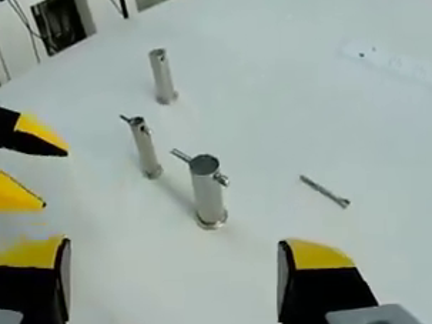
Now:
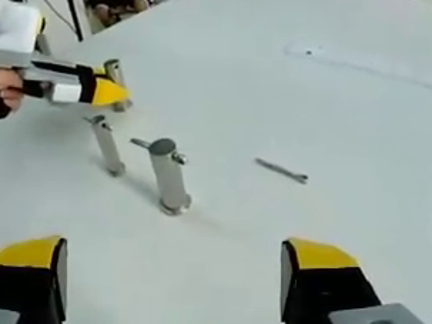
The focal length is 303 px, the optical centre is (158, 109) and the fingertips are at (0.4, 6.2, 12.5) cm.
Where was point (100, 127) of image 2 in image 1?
[138, 130]
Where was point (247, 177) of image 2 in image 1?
[289, 197]
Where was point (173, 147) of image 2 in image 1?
[215, 167]
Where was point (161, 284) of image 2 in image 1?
[187, 301]
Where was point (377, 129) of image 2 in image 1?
[422, 151]
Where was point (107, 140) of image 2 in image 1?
[145, 143]
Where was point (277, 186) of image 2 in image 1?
[319, 208]
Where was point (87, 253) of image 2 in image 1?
[113, 257]
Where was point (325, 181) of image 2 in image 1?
[366, 204]
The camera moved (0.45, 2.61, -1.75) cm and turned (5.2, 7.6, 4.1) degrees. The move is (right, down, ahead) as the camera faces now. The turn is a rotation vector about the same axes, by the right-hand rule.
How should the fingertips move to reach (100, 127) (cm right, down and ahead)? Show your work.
Same point in image 1: (138, 130)
Lens distortion: small
Without the rotation = (138, 130) rotated by (-5.2, -7.6, -4.1) degrees = (99, 161)
Shift in y = 161 − 127 = 34 px
Pixels from centre = 161 − 109 = 52 px
Depth = (focal length × move down − pixels from centre × move ahead) / shift = (303 × 2.61 − 52 × (-1.75)) / 34 = (790.83 − (-91)) / 34 = 881.83 / 34 = 25.9 cm
Right of the camera ≈ -5.1 cm
Down from the camera ≈ 1.6 cm
Offset = (right, down, depth) − fingertips = (-5.1, 1.6, 25.9) − (0.4, 6.2, 12.5) = (-5.5, -4.6, 13.4) cm
Between the fingers? no
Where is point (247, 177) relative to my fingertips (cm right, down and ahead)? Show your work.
Same point in image 1: (289, 197)
Lens distortion: too large to triangulate
Estimated depth ≈ 25.3 cm
Right of the camera ≈ 7.7 cm
Down from the camera ≈ 6.0 cm
Offset = (right, down, depth) − fingertips = (7.7, 6.0, 25.3) − (0.4, 6.2, 12.5) = (7.3, -0.2, 12.8) cm
Between the fingers? no
